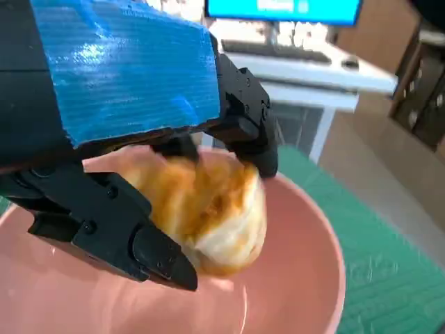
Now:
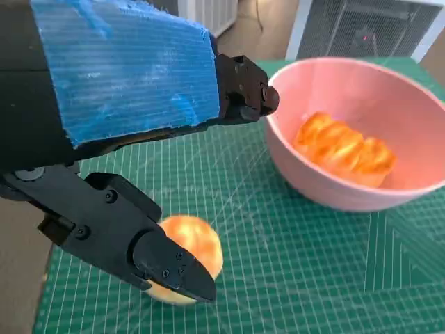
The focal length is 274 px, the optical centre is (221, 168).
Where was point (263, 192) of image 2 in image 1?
out of view
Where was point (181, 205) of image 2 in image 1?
out of view
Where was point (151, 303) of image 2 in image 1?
out of view
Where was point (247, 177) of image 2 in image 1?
out of view
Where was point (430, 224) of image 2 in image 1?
out of view
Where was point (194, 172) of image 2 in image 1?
out of view
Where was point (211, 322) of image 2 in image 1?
out of view
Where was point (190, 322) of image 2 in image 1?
out of view
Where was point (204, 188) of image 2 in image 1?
out of view
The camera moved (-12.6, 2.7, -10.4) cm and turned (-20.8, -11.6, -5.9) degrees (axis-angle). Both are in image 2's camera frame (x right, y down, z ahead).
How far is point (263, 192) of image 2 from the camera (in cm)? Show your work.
Same point in image 1: out of view, so can't triangulate
Depth by eye ≈ 31.8 cm
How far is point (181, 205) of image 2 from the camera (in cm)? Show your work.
Same point in image 1: out of view, so can't triangulate
Depth by eye ≈ 30.3 cm
